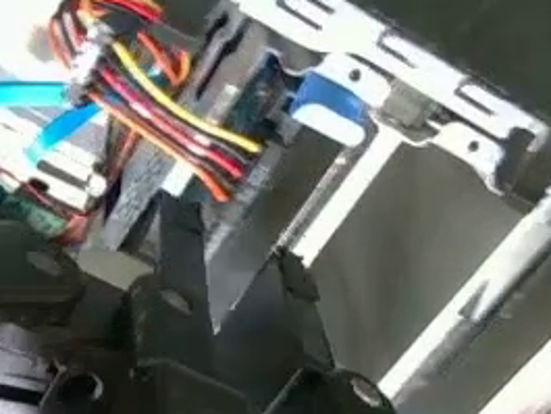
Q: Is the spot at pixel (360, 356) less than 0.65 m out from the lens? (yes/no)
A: yes
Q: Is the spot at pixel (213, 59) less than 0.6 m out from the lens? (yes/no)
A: yes
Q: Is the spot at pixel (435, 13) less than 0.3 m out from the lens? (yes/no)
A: yes
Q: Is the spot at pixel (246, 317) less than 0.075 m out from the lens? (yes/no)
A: no
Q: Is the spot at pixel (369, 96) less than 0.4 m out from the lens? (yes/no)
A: yes
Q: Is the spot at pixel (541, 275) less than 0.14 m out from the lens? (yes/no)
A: no
